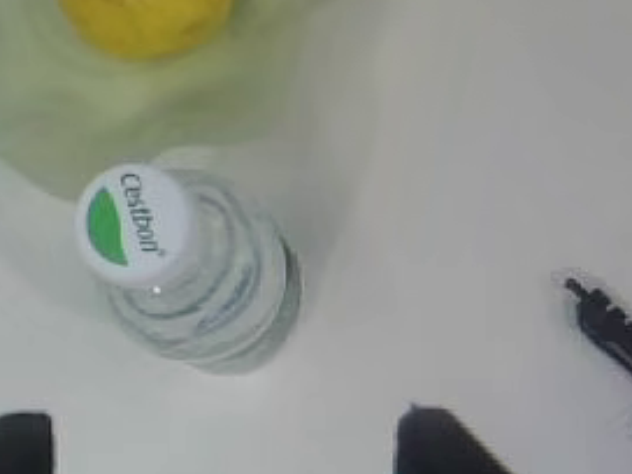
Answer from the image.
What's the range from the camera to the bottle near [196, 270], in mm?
301 mm

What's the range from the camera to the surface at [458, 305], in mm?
452 mm

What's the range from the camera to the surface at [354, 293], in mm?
456 mm

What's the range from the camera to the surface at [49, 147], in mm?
459 mm

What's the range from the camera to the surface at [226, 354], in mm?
371 mm

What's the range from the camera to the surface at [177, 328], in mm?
332 mm

